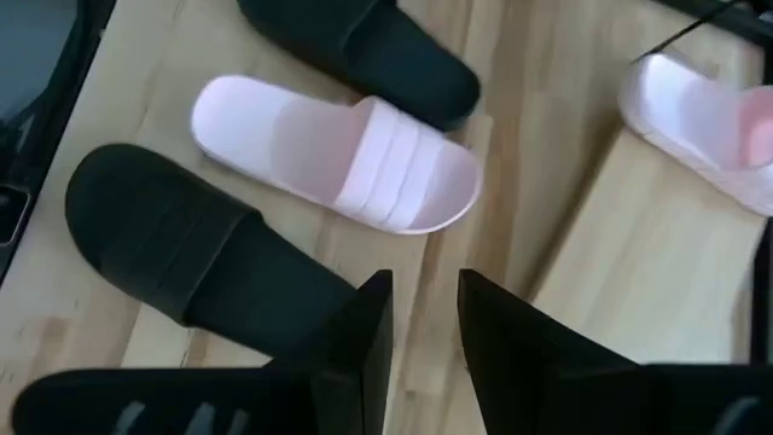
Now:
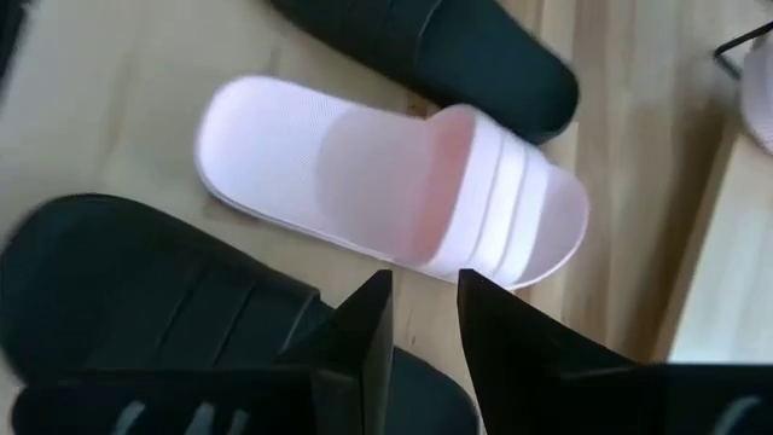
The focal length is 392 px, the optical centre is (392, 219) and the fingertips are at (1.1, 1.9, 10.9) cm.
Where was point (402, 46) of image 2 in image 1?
[334, 56]
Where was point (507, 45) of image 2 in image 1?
[421, 53]
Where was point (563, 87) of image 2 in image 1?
[466, 83]
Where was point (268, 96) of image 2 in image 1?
[239, 88]
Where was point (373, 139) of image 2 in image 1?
[312, 119]
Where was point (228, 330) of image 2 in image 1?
[192, 229]
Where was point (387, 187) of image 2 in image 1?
[319, 152]
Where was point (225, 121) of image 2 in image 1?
[209, 102]
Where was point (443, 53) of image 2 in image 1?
[368, 60]
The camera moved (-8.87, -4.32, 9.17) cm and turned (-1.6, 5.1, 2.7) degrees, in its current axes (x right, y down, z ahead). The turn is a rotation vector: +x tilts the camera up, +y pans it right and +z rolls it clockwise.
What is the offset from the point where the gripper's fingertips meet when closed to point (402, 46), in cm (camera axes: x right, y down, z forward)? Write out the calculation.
Same point in image 1: (334, 56)
Lens distortion: small
Corrected for the turn = (334, 56) rotated by (1.6, -5.1, -2.7) degrees = (289, 44)
Shift in x = 289 − 402 = -113 px
Pixels from centre = 289 − 392 = -103 px
Depth = (focal length × move right − pixels from centre × move ahead) / shift = (392 × (-8.87) − (-103) × 9.17) / (-113) = (-3477.04 − (-944.51)) / (-113) = -2532.53 / (-113) = 22.4 cm
Right of the camera = (x − centre x) × depth / focal length = (402 − 392) × 22.4 / 392 = 0.6 cm
Down from the camera = (y − centre y) × depth / focal length = (46 − 219) × 22.4 / 392 = -9.9 cm
Offset = (right, down, depth) − fingertips = (0.6, -9.9, 22.4) − (1.1, 1.9, 10.9) = (-0.5, -11.8, 11.5) cm
Between the fingers? no
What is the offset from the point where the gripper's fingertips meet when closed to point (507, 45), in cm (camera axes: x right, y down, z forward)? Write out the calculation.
Same point in image 1: (421, 53)
Lens distortion: small
Corrected for the turn = (421, 53) rotated by (1.6, -5.1, -2.7) degrees = (378, 40)
Shift in x = 378 − 507 = -129 px
Pixels from centre = 378 − 392 = -14 px
Depth = (focal length × move right − pixels from centre × move ahead) / shift = (392 × (-8.87) − (-14) × 9.17) / (-129) = (-3477.04 − (-128.38)) / (-129) = -3348.66 / (-129) = 26.0 cm
Right of the camera = (x − centre x) × depth / focal length = (507 − 392) × 26.0 / 392 = 7.6 cm
Down from the camera = (y − centre y) × depth / focal length = (45 − 219) × 26.0 / 392 = -11.5 cm
Offset = (right, down, depth) − fingertips = (7.6, -11.5, 26.0) − (1.1, 1.9, 10.9) = (6.5, -13.4, 15.1) cm
Between the fingers? no
